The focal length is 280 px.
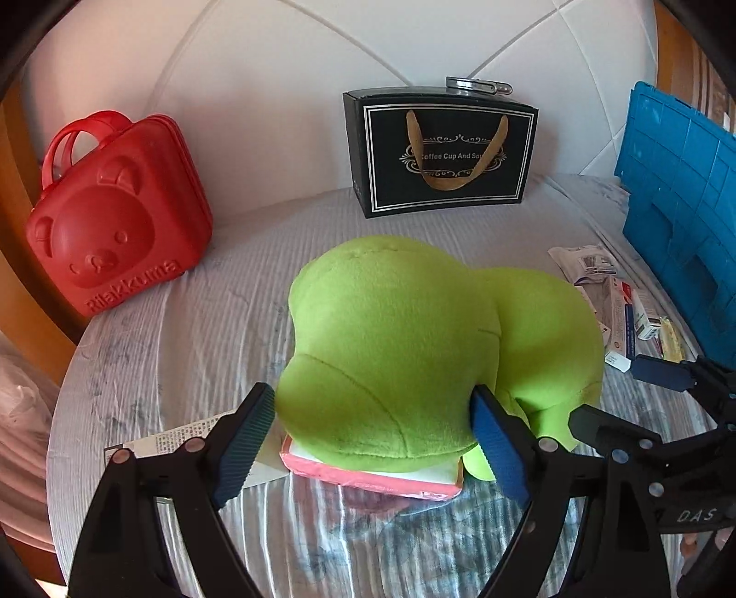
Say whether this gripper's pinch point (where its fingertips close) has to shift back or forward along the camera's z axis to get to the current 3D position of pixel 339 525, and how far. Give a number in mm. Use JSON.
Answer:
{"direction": "forward", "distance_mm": 31}

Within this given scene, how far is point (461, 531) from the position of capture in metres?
0.15

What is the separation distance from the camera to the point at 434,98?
0.27 metres

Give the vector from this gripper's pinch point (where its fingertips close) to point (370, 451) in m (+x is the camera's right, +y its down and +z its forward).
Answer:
(0.002, 0.013, -0.042)

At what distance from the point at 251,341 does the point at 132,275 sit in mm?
223

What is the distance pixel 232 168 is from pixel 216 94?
0.14 meters

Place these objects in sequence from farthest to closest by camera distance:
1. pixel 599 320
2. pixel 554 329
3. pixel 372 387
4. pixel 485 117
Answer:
1. pixel 485 117
2. pixel 599 320
3. pixel 554 329
4. pixel 372 387

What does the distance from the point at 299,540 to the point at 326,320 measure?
17.7 cm

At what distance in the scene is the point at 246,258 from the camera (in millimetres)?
363

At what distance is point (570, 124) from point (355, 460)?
0.75 meters

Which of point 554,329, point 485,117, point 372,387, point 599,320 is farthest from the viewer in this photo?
point 485,117

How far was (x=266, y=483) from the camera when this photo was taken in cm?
18.2

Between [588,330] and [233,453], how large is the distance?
0.545 ft

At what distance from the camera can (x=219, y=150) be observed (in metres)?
0.36

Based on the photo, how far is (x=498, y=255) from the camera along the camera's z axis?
0.33 m

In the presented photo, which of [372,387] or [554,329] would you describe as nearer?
[372,387]

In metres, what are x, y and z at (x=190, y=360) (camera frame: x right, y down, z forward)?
(-0.193, 0.054, 0.263)

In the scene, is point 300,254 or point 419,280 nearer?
point 419,280

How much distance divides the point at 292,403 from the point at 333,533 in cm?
14.4

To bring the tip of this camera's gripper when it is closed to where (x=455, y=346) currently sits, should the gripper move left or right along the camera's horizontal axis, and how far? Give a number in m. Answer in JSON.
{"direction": "right", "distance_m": 0.032}

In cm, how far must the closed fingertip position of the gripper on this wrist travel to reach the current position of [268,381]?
14.8

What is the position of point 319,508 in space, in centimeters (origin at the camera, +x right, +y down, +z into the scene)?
(-3.5, 14.7, 17.0)

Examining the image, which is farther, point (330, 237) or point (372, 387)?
point (330, 237)

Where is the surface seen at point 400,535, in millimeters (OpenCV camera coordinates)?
(25, 161, 154)

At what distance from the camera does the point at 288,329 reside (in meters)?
0.28

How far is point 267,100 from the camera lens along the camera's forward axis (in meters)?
0.32

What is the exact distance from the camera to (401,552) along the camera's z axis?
145mm
